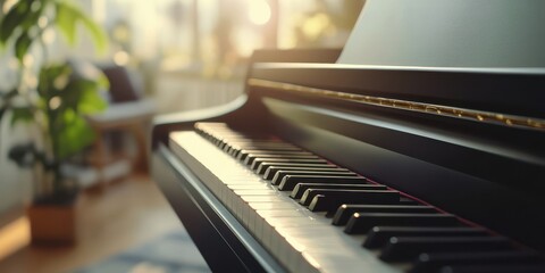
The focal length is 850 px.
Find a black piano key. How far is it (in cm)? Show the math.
Pixel: (439, 246)
Opposite edges: (383, 249), (510, 242)
Span in the image = √((510 − 383)² + (249 − 242)²) = 127 px
Real span ≈ 8.0 cm
Depth = focal length × real span / span in the image = 850 × 8.0 / 127 = 53.5 cm
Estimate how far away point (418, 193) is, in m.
0.590
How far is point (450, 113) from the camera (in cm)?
56.8
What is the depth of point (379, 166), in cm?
61.9
